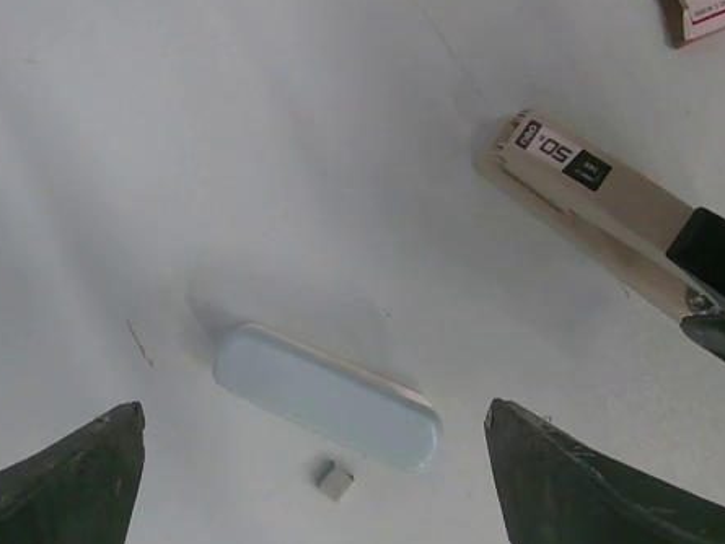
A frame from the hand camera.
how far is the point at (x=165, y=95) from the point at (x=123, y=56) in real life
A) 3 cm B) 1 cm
A) 3 cm

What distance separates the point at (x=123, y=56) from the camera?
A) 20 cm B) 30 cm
B) 30 cm

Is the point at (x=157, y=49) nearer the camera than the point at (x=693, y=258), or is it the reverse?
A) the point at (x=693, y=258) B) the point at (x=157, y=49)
A) the point at (x=693, y=258)

